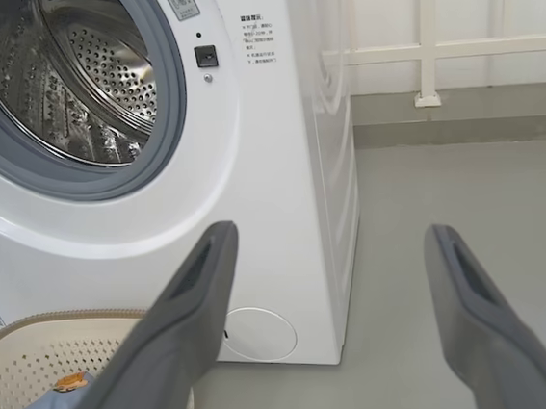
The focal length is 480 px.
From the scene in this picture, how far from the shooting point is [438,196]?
1019 mm

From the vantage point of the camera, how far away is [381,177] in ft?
3.69

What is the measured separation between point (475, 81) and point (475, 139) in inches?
8.62

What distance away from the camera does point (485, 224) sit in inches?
35.72

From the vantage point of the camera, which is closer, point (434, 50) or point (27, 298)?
point (27, 298)

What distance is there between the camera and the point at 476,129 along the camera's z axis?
1166 millimetres

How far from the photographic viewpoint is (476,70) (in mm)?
1278

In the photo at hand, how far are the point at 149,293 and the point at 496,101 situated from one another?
3.330 ft

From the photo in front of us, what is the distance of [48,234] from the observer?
26.09 inches

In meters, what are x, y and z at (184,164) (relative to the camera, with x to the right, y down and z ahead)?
(-0.102, -0.047, 0.559)

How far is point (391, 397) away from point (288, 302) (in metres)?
0.19

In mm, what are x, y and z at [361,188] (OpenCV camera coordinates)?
(204, -38, 1100)

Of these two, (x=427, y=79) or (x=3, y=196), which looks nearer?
(x=3, y=196)

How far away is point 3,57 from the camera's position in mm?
638

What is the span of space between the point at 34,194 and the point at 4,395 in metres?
0.27

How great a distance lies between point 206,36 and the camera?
46.6cm

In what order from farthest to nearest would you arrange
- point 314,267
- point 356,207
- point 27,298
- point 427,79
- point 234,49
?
point 427,79 → point 356,207 → point 27,298 → point 314,267 → point 234,49

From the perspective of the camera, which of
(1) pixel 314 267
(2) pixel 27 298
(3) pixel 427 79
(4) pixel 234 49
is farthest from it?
(3) pixel 427 79

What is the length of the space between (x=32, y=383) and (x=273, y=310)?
1.155 ft

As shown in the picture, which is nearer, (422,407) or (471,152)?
(422,407)

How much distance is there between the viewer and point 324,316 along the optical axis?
621 millimetres

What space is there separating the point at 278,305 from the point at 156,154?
0.24 m

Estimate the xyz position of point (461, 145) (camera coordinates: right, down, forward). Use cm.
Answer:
(48.7, -15.1, 119.7)
